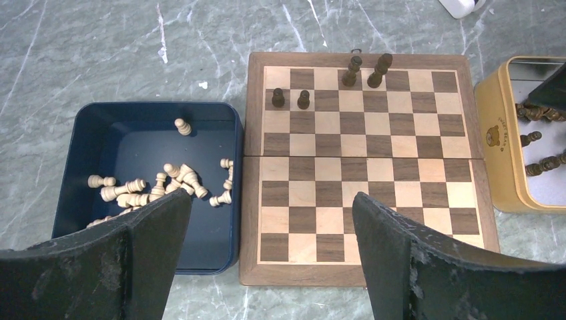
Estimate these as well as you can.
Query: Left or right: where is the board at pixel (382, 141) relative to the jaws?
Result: Right
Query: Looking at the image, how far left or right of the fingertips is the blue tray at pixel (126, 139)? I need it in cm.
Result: 19.7 centimeters to the left
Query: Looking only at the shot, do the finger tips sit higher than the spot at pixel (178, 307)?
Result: Yes
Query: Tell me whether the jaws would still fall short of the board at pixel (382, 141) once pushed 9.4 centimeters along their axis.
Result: Yes
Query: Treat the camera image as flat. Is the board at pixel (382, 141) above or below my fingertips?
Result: Above
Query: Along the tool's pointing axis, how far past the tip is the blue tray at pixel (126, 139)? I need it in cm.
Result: Approximately 17.4 centimeters
